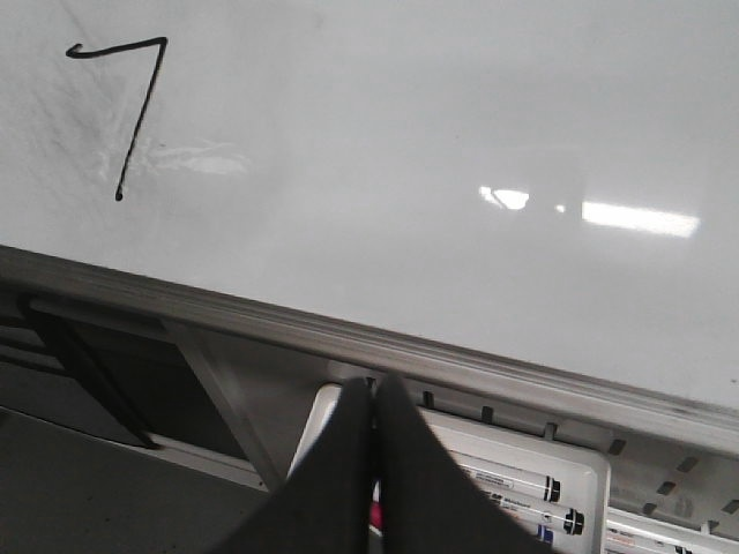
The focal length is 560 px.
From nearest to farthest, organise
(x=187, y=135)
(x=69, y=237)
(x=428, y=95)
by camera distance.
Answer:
(x=428, y=95) → (x=187, y=135) → (x=69, y=237)

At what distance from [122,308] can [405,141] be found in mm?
174

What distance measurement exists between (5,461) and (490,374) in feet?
4.165

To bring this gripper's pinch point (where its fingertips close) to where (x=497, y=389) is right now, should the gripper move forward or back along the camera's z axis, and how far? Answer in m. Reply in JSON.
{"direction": "forward", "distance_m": 0.129}

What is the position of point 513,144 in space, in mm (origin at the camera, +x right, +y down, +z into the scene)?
(57, -49, 233)

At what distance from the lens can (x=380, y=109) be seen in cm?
24.7

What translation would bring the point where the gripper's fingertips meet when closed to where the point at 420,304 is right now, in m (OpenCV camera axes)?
(0.020, -0.014, 0.139)

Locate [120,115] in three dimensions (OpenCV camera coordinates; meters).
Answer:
(-0.127, -0.075, 0.286)

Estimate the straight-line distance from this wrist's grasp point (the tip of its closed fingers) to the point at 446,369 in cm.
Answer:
14.2

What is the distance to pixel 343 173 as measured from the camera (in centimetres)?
25.6

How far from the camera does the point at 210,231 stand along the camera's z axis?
282 millimetres

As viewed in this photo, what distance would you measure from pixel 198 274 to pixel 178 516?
3.063ft

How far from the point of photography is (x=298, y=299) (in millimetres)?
274

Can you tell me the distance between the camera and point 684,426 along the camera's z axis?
229mm

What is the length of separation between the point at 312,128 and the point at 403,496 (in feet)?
0.686

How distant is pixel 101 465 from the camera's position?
1136mm

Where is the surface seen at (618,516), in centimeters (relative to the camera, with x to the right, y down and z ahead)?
(17.2, 17.7, 40.2)

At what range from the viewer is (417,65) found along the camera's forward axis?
239 mm

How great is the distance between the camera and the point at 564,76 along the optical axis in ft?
0.732

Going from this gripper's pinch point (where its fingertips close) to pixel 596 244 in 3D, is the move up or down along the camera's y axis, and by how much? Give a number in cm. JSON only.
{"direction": "up", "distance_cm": 4.0}

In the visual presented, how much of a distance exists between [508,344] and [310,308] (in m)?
0.094

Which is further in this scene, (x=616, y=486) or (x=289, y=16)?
(x=616, y=486)

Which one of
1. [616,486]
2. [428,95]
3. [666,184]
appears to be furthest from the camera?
[616,486]

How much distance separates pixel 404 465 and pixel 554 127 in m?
0.183

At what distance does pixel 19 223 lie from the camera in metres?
0.317

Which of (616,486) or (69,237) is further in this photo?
(616,486)
